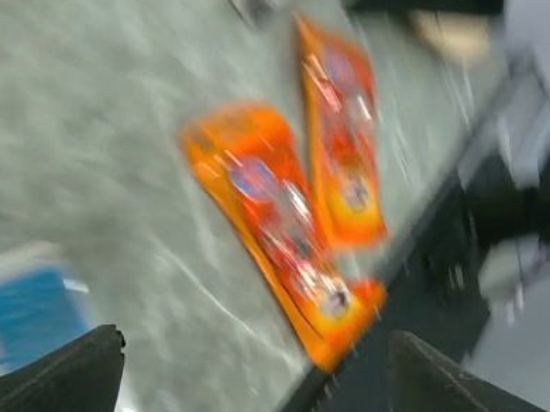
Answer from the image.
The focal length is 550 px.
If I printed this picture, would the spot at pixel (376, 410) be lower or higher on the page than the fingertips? lower
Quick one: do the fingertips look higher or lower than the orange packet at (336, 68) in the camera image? lower
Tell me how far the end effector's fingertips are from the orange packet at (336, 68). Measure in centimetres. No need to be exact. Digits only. 33
